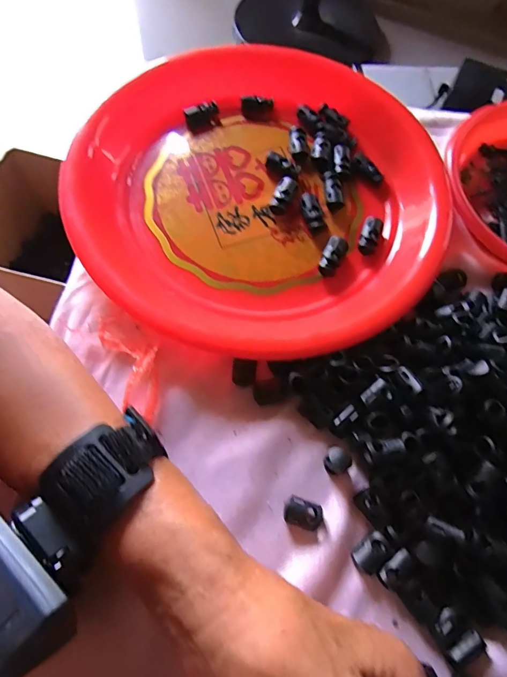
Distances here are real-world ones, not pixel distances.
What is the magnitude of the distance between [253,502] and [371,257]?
7.07 inches

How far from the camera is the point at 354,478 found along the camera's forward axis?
0.23 metres

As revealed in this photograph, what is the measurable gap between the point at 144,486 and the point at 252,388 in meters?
0.10

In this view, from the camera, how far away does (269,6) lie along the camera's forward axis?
3.679 feet

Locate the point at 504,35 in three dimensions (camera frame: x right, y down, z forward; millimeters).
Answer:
(758, -917, 1250)

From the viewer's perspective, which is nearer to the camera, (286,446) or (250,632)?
(250,632)

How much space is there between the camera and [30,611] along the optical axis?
15.2cm

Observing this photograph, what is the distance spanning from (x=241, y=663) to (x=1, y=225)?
33.08 inches

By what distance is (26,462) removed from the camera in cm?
17.9

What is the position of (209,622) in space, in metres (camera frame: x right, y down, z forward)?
(-0.015, 0.100, 0.146)

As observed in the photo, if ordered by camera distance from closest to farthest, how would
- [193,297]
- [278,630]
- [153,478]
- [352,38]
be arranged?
[278,630], [153,478], [193,297], [352,38]

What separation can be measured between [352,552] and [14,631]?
15.6 cm

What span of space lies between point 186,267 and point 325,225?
0.10 metres

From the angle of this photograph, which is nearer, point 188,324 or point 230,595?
point 230,595

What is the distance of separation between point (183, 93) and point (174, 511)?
324 millimetres

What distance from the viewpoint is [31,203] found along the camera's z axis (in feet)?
2.48

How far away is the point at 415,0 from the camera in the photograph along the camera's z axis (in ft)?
3.96

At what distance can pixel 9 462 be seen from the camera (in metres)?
0.18

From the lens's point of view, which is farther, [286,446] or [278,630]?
[286,446]

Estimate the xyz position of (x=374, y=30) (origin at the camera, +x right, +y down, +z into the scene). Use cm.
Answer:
(34.1, -86.4, 116.1)

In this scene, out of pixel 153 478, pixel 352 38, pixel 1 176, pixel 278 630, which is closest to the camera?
pixel 278 630

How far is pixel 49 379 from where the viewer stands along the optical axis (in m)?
0.19

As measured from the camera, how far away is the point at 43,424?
18.2 centimetres
